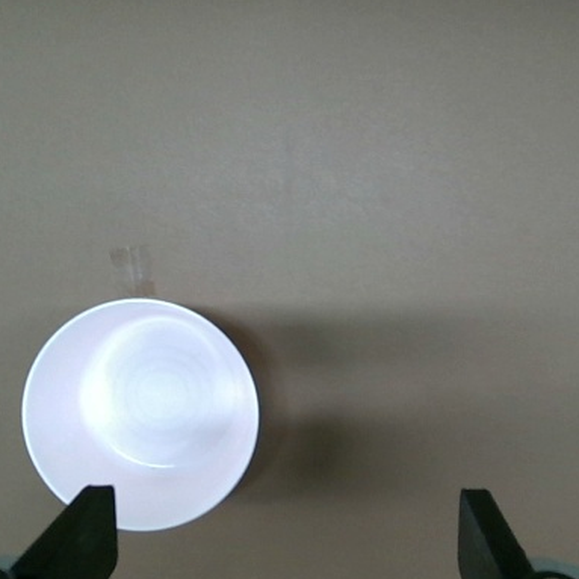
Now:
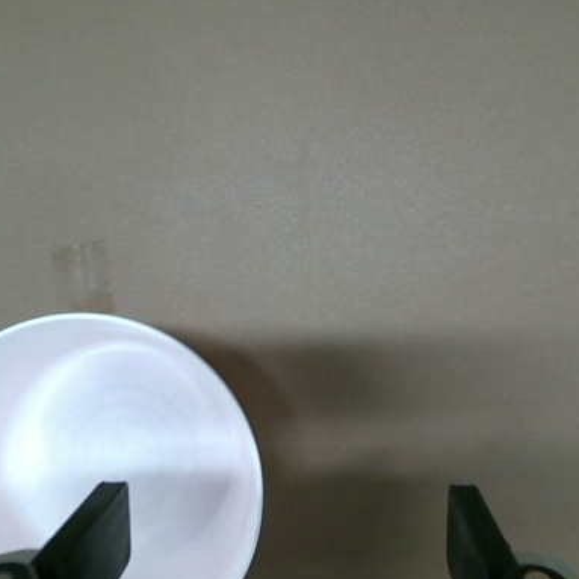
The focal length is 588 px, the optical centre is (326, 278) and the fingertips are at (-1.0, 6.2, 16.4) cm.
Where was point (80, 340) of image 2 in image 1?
[131, 316]
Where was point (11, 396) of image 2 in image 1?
[86, 354]
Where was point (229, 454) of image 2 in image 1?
[236, 394]
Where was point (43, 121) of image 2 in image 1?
[100, 157]
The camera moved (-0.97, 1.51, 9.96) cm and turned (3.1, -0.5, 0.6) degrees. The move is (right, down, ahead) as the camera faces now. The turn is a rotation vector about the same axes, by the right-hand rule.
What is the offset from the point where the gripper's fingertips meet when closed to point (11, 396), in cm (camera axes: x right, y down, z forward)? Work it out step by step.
Same point in image 1: (86, 354)
Lens distortion: small
Without the rotation = (86, 354) rotated by (-3.1, 0.5, -0.6) degrees = (91, 389)
Shift in x = 91 - 11 = 80 px
Pixels from centre = 91 - 326 = -235 px
Depth = (focal length * move right - pixels from centre * move ahead) / shift = (588 * (-0.97) - (-235) * 9.96) / 80 = (-570.36 - (-2340.6)) / 80 = 1770.24 / 80 = 22.1 cm
Right of the camera ~ -12.0 cm
Down from the camera ~ 4.5 cm
From the fingertips = (right, down, depth) - fingertips = (-12.0, 4.5, 22.1) - (-1.0, 6.2, 16.4) = (-11.0, -1.7, 5.7) cm
Is that point where the fingertips would close? no
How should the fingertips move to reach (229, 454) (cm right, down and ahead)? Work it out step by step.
Same point in image 1: (236, 394)
Lens distortion: small
Without the rotation = (236, 394) rotated by (-3.1, 0.5, -0.6) degrees = (242, 428)
Shift in y = 428 - 454 = -26 px
Pixels from centre = 428 - 278 = 150 px
Depth = (focal length * move down - pixels from centre * move ahead) / shift = (588 * 1.51 - 150 * 9.96) / (-26) = (887.88 - 1494) / (-26) = -606.12 / (-26) = 23.3 cm
Right of the camera = (x - centre x) * depth / focal length = (229 - 326) * 23.3 / 588 = -3.8 cm
Down from the camera = (y - centre y) * depth / focal length = (454 - 278) * 23.3 / 588 = 7.0 cm
From the fingertips = (right, down, depth) - fingertips = (-3.8, 7.0, 23.3) - (-1.0, 6.2, 16.4) = (-2.8, 0.8, 6.9) cm
Is that point where the fingertips would close? no
